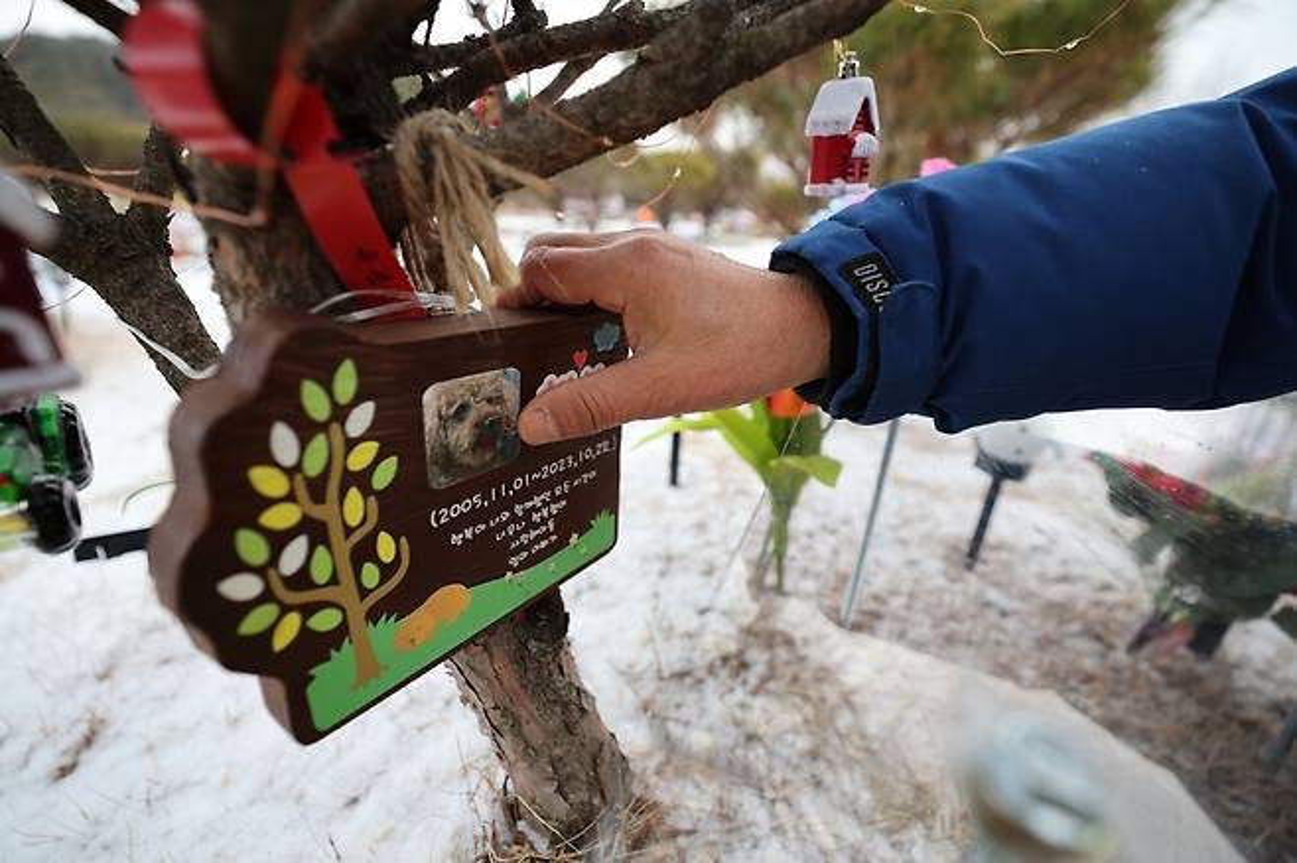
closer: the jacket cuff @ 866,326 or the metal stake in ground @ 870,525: The jacket cuff
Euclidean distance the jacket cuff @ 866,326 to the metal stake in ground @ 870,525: 53.2 centimeters
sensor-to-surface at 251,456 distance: 26.0 centimeters
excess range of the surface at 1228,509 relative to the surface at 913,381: 34.2 centimeters
